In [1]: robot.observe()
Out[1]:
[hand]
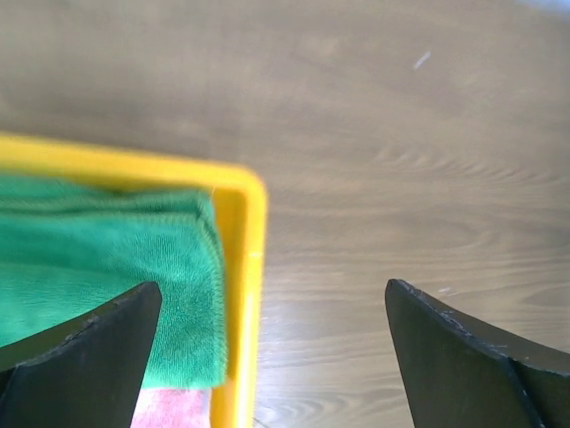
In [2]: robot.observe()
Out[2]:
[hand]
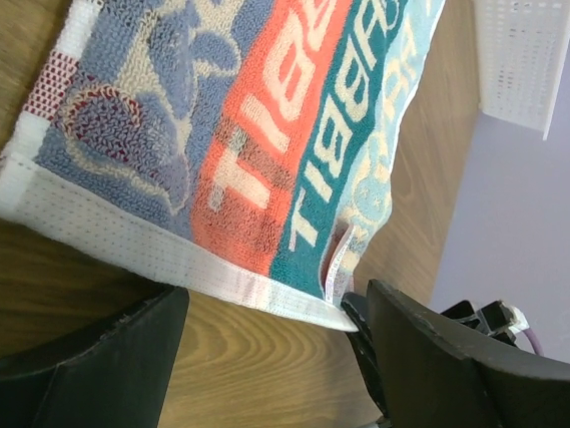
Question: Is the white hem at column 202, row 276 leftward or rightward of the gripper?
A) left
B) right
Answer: A

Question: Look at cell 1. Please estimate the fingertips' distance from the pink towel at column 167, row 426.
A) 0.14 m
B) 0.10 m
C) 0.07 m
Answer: A

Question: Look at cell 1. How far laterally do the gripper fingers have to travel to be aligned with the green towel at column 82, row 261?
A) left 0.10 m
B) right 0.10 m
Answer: A

